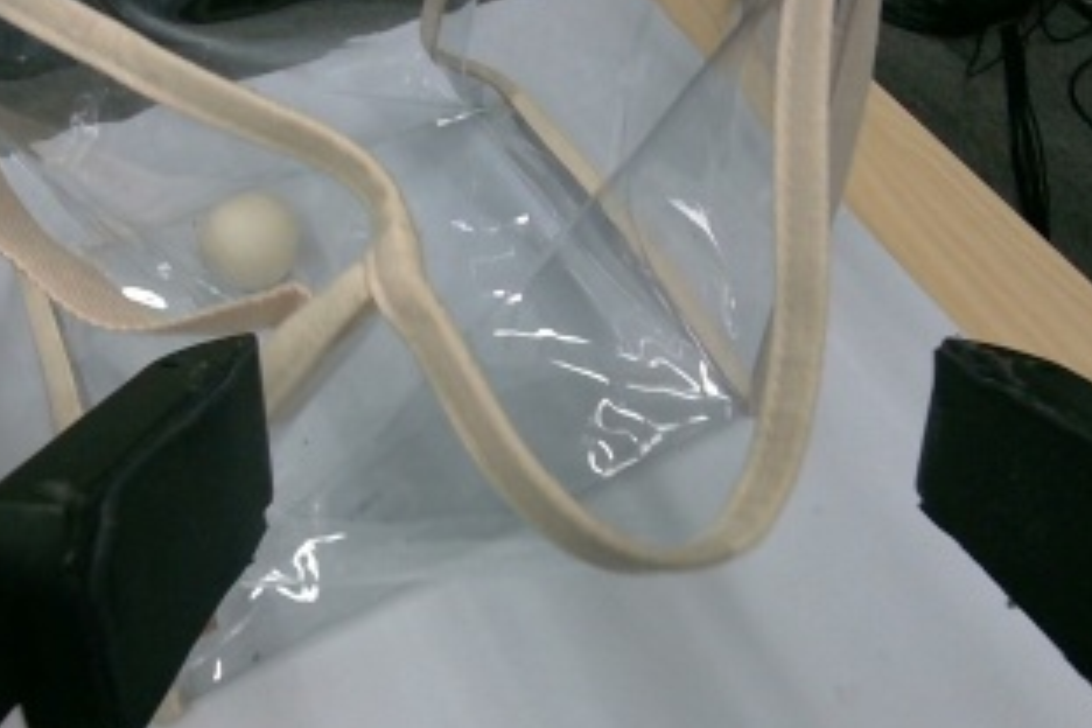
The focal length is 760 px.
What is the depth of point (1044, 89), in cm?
134.0
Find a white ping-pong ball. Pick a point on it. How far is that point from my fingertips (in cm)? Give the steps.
Where the fingertips would meet: pixel (590, 369), depth ≈ 11.2 cm
White ping-pong ball: pixel (246, 229), depth ≈ 34.3 cm
Forward = object depth − fingertip depth = 34.3 − 11.2 = 23.1 cm
Right of the fingertips ≈ -13.7 cm
Down from the fingertips ≈ -5.0 cm
Total distance = √(forward² + right² + down²) = √(23.1² + (-13.7)² + (-5.0)²) = 27.3 cm
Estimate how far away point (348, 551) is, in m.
0.277
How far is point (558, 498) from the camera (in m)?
0.118
